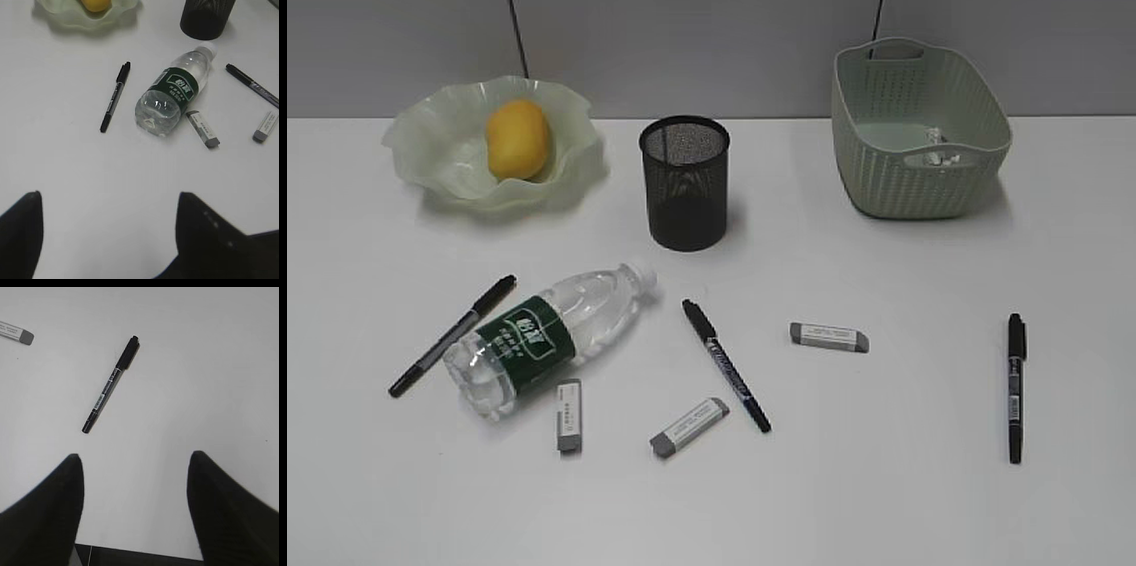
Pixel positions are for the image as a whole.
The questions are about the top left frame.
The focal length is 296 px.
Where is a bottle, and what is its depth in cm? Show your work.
Position in the image: (172, 93)
Opposite edges: (159, 75), (193, 99)
Size in the image = √((193 - 159)² + (99 - 75)²) = 42 px
Physical size ≈ 5.6 cm
Distance = focal length × physical size / size in the image = 296 × 5.6 / 42 = 39.5 cm
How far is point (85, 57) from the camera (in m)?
0.495
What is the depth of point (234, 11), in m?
0.578
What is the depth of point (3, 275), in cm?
8.0
